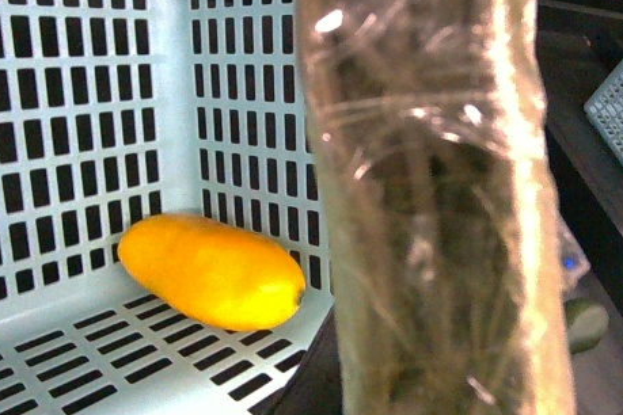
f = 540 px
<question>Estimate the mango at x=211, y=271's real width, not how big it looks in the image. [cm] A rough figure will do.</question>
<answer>5 centimetres</answer>
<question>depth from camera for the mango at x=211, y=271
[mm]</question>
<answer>284 millimetres</answer>
